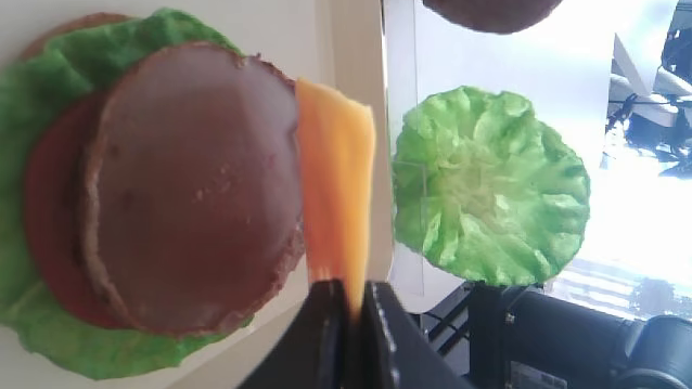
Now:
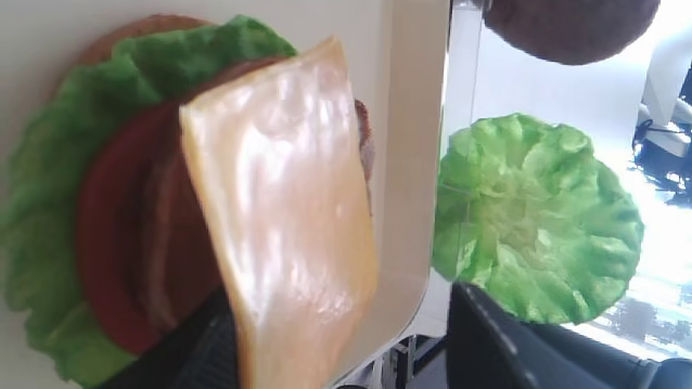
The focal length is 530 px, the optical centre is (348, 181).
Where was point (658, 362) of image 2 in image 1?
[645, 321]
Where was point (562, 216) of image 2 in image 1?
[515, 179]
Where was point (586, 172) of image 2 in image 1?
[531, 135]
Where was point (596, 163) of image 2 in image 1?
[538, 124]
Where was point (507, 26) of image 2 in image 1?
[442, 4]
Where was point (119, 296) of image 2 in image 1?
[71, 269]
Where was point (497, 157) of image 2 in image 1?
[450, 130]
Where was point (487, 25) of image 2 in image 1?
[425, 4]
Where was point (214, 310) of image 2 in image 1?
on the gripper
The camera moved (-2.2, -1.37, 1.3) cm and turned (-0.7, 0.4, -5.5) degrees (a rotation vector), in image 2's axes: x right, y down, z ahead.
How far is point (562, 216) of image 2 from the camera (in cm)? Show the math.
In image 1: (515, 179)
Lens distortion: small
With the camera's turn undone = (515, 179) rotated by (0.7, -0.4, 5.5) degrees = (511, 188)
Disparity in x = 511 - 562 = -51 px
Pixels from centre = 511 - 348 = 163 px
Depth = (focal length * move right - pixels from centre * move ahead) / disparity = (530 * (-2.2) - 163 * 1.3) / (-51) = (-1166 - 211.9) / (-51) = -1377.9 / (-51) = 27.0 cm
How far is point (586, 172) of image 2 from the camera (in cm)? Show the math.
In image 1: (531, 135)
Lens distortion: small
With the camera's turn undone = (531, 135) rotated by (0.7, -0.4, 5.5) degrees = (531, 146)
Disparity in x = 531 - 586 = -55 px
Pixels from centre = 531 - 348 = 183 px
Depth = (focal length * move right - pixels from centre * move ahead) / disparity = (530 * (-2.2) - 183 * 1.3) / (-55) = (-1166 - 237.9) / (-55) = -1403.9 / (-55) = 25.5 cm
